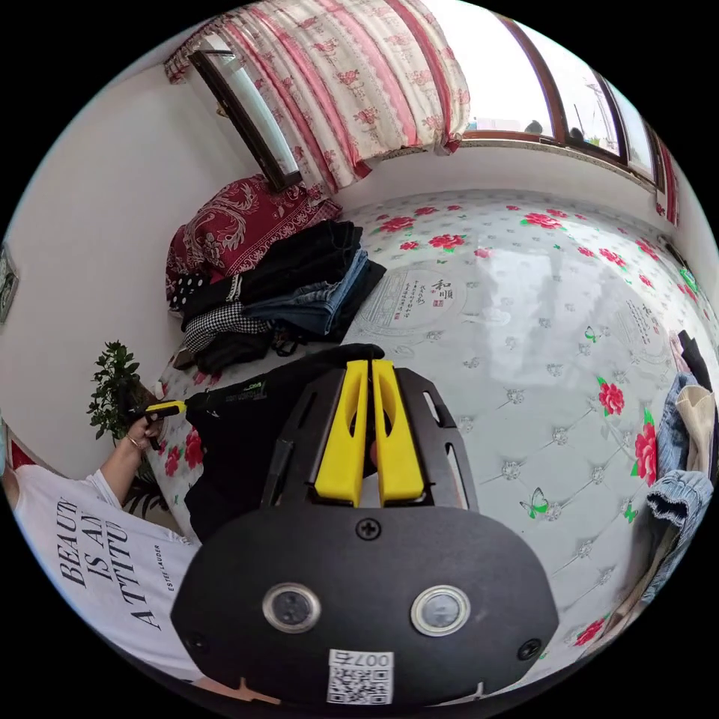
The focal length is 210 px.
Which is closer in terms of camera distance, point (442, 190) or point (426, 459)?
point (426, 459)

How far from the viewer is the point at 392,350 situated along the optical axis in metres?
0.467

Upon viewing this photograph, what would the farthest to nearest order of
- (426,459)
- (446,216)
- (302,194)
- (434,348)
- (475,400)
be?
(302,194) → (446,216) → (434,348) → (475,400) → (426,459)

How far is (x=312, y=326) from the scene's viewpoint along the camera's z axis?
48.9 cm

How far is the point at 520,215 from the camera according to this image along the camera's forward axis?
0.613 meters

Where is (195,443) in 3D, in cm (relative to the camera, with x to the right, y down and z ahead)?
(-54.8, 25.0, 54.1)

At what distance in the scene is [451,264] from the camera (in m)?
0.570

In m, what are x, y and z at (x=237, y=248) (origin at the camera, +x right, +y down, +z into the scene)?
(-0.575, -0.558, 0.792)

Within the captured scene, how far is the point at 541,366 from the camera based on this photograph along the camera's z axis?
1.029 ft

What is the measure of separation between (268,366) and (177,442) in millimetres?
509

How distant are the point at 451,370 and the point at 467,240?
1.826 ft

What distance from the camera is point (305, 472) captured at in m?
0.064

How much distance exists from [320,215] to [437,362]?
1270 millimetres

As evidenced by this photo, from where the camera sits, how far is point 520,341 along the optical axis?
35.9 centimetres

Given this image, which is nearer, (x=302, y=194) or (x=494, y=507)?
(x=494, y=507)

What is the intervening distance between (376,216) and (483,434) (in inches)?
47.27

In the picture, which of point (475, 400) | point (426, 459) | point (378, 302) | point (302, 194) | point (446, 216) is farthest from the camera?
point (302, 194)

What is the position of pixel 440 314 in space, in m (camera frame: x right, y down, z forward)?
(0.190, -0.127, 0.474)

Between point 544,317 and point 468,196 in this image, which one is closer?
point 544,317

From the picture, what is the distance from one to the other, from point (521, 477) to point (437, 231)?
867 millimetres

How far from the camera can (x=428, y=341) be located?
44.5cm

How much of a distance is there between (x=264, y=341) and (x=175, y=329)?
91.4 cm

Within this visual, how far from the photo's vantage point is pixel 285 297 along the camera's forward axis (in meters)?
0.466
